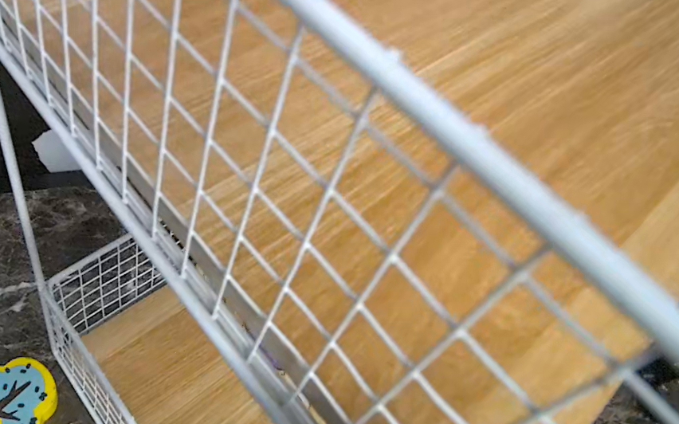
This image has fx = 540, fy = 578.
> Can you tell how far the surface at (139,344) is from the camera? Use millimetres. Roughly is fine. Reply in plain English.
About 334 mm from the camera.
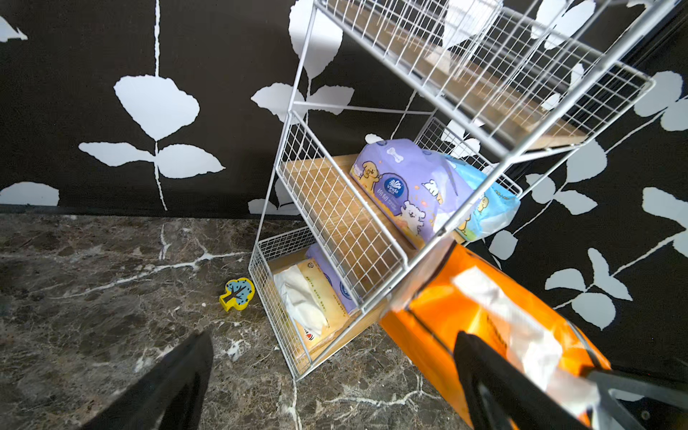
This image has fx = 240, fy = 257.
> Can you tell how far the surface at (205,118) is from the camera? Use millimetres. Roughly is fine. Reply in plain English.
About 388 mm from the camera.
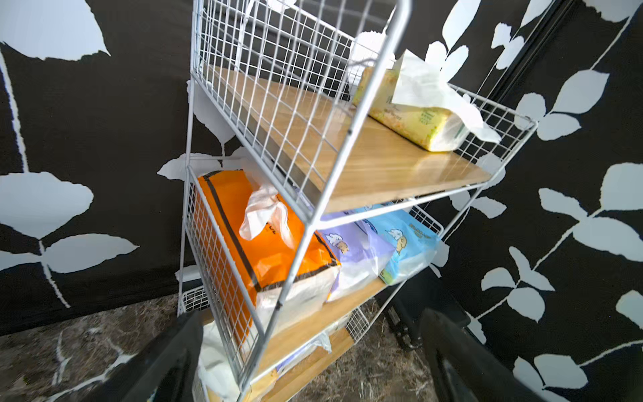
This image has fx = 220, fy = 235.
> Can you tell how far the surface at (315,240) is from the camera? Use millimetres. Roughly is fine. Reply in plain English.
About 217 mm from the camera.
